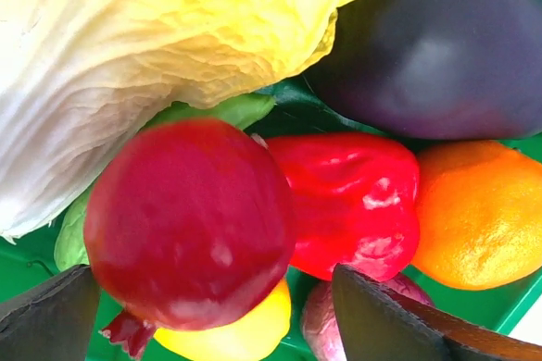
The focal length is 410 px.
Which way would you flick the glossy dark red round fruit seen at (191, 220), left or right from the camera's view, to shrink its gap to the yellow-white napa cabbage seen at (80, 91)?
left
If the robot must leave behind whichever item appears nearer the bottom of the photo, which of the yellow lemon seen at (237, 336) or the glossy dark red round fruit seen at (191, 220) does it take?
the glossy dark red round fruit
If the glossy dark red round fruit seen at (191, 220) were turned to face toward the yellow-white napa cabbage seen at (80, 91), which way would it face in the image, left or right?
left
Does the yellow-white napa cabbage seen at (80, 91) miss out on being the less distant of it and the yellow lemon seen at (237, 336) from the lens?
no
